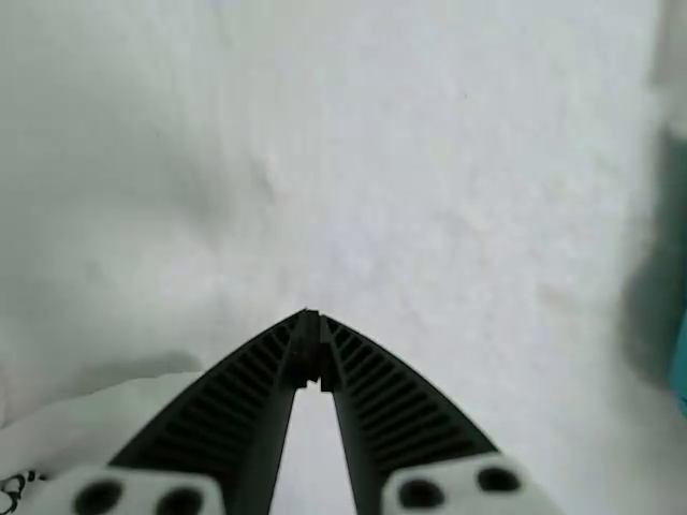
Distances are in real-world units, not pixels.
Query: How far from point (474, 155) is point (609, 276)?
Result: 0.065 meters
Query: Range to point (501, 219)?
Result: 0.157 meters
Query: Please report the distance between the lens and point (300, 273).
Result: 0.165 meters
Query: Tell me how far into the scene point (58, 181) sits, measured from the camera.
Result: 0.152 meters
